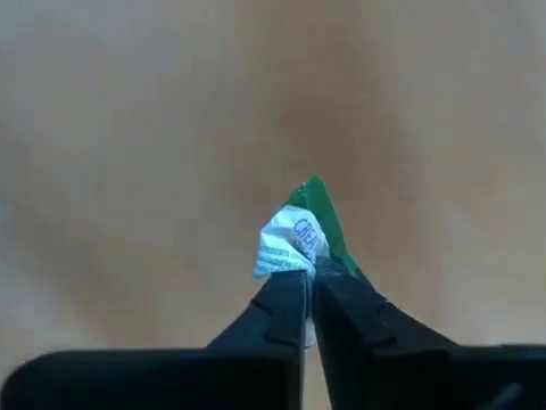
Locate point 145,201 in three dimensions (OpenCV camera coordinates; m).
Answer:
(-0.048, -0.001, 0.139)

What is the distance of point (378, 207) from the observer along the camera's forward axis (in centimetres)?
12.4

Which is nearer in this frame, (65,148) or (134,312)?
(65,148)

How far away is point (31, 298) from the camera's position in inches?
6.82

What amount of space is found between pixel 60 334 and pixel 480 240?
19.1 centimetres

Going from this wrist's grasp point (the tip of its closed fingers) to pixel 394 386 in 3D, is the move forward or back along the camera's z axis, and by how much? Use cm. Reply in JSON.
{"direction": "back", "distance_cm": 6.0}

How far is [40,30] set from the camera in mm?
117

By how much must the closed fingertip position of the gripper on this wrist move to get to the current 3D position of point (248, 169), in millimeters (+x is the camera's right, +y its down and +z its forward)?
(-20, -31, 17)

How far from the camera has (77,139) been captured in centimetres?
13.2

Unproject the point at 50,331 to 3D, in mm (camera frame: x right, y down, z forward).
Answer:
(-110, 63, 181)

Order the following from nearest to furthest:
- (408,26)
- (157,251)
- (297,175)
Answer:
(408,26) → (297,175) → (157,251)

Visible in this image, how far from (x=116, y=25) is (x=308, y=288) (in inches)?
3.80

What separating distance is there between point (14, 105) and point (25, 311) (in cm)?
10.3

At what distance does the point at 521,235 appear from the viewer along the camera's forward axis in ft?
0.39

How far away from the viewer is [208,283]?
0.15 metres

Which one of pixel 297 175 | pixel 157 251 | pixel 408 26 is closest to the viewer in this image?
pixel 408 26

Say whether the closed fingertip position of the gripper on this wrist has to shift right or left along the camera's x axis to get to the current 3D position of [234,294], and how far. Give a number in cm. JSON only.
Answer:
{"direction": "left", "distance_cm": 2.7}

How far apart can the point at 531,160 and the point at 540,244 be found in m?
0.03

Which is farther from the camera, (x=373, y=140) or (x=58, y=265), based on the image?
(x=58, y=265)

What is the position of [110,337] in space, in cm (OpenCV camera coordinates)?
(-7.7, 6.3, 17.6)

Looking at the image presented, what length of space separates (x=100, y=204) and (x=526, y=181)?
14.8 cm

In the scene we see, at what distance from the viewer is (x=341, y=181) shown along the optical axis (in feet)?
0.40

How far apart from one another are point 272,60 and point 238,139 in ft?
0.09

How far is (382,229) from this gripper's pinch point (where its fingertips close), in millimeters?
33

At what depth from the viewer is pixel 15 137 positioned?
0.14m

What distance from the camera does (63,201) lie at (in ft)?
0.48
